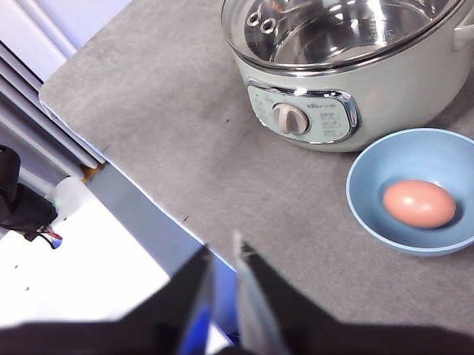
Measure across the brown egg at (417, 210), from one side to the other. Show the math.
True span ~ 4.2 cm
Opposite edges: (414, 227), (424, 181)
Span in the image = sqrt((424 - 414)**2 + (227 - 181)**2) = 47 px
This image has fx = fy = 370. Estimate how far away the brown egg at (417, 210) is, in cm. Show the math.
Distance = focal length * true span / span in the image = 370 * 4.2 / 47 = 33.1 cm
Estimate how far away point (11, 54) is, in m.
1.278
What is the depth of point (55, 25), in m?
1.313
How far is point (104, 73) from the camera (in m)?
0.706
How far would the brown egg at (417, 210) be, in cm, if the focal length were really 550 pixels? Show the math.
Distance = focal length * true span / span in the image = 550 * 4.2 / 47 = 49.1 cm
